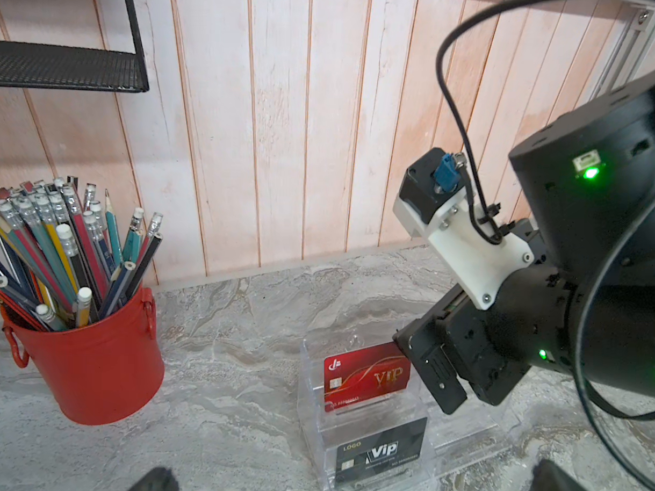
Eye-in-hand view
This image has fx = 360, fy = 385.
L/R offset to the red metal pencil cup from the tips? [centimeters] Roughly is fine.
left by 20

L/R offset to the black card seen at <391, 448> from the tips? [centimeters] Roughly is fine.
right by 3

Estimate the camera's range to the red metal pencil cup. [centimeters] Roughly is fine.
29

Forward distance along the gripper's pointing direction, fingertips to the red card seen at <369, 372>? [centimeters] Roughly is fine.
18

From the wrist camera, does the red card seen at <369, 372> show up left or right of the gripper?
right

What is the projected distance from the fingertips to the black card seen at <391, 448> along the approach direction? [centimeters] Roughly is fine.
15

